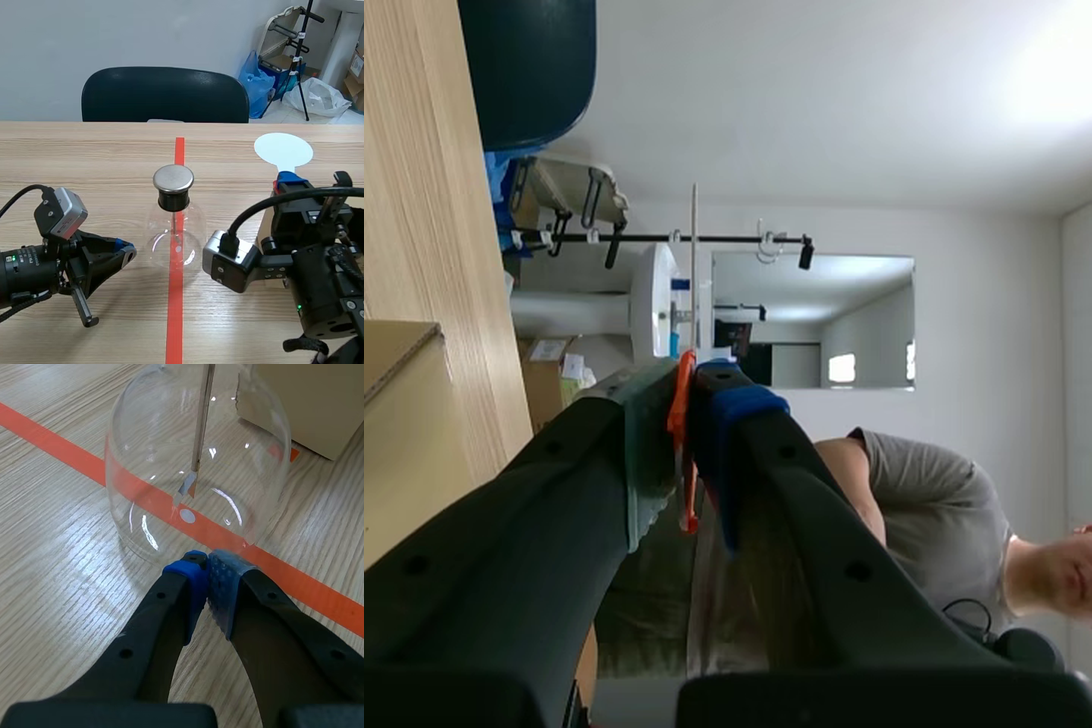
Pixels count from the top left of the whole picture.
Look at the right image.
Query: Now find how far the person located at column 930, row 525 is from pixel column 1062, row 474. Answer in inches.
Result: Just about 73.5 inches.
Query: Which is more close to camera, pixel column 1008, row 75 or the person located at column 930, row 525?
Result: It looks like the person located at column 930, row 525 is nearer.
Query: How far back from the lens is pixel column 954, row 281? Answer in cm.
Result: Its depth is about 247.5 centimetres.
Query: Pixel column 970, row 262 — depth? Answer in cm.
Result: Close to 247.4 centimetres.
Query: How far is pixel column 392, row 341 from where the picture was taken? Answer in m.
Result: Close to 0.153 metres.
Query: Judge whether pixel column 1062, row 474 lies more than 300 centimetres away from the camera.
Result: no
